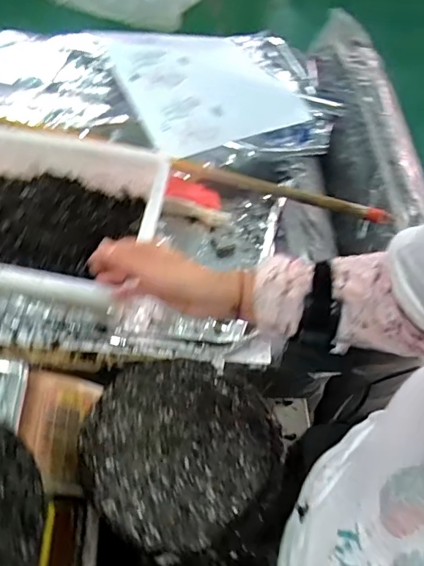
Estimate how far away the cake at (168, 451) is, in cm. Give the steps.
Edge pixels: (180, 359), (180, 565)
Actual size ≈ 23.3 cm
Size in pixels = 565 - 359 = 206 px
Focal length ≈ 490 px
Depth = focal length × actual size / size in pixels = 490 × 23.3 / 206 = 55.4 cm
